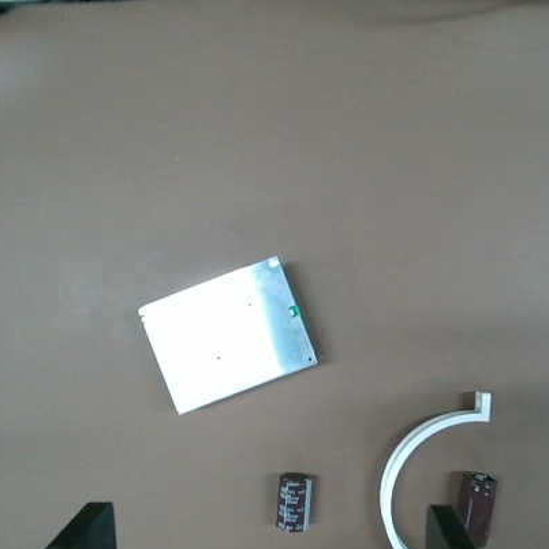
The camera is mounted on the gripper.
Q1. I'm aiming for the white bracket at 480,415: left or right from here?
A1. right

Q2. What distance is the capacitor at 294,485 from the robot's fingertips, in cm? No need to be exact.
A2. around 32 centimeters

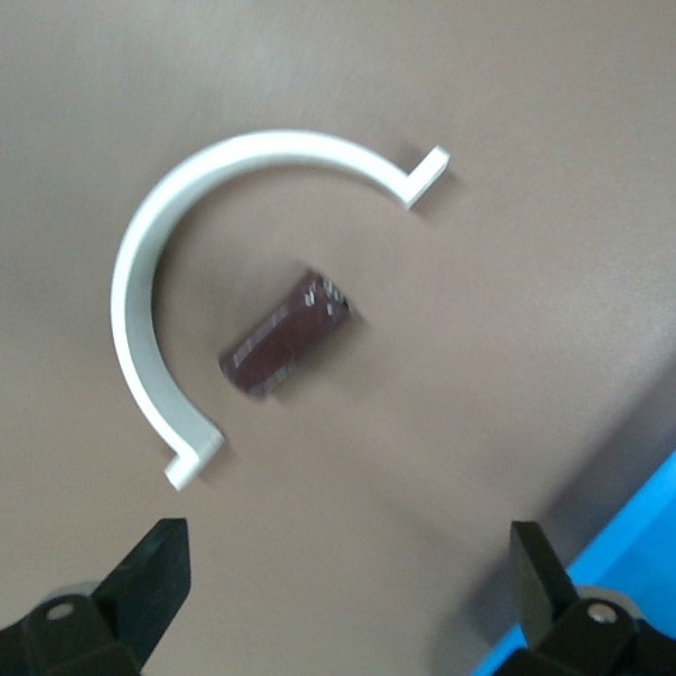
Q3. I'm aiming for the brown capacitor at 314,309: left or right from here?
A3. left

Q4. What distance is the white curved bracket at 173,416 from the robot's fingertips, in cm? No need to be exact.
A4. around 14 centimeters

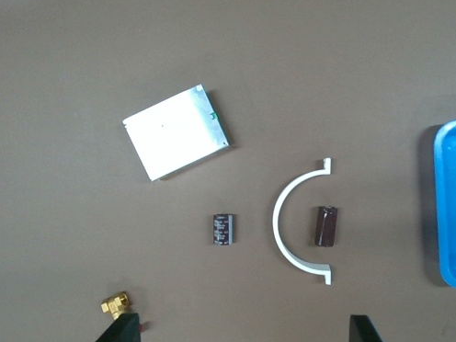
Q5. I'm aiming for the small dark capacitor at 328,213: left or right from here?
A5. right

Q6. What distance is the white bracket at 313,268 from the robot's fingertips, in cm? No need to be exact.
A6. around 41 centimeters

